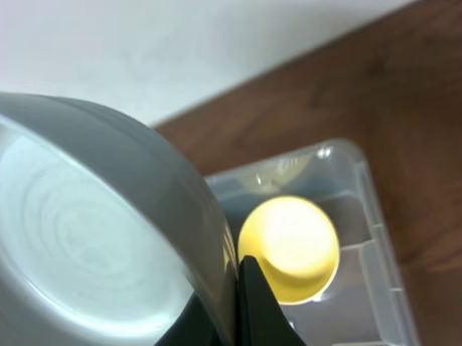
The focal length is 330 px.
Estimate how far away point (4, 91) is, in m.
0.461
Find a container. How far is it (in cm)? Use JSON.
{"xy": [357, 315], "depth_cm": 37.3}
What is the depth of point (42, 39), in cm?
39.6
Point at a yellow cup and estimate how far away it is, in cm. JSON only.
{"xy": [288, 234], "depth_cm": 41.0}
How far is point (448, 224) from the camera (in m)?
0.357
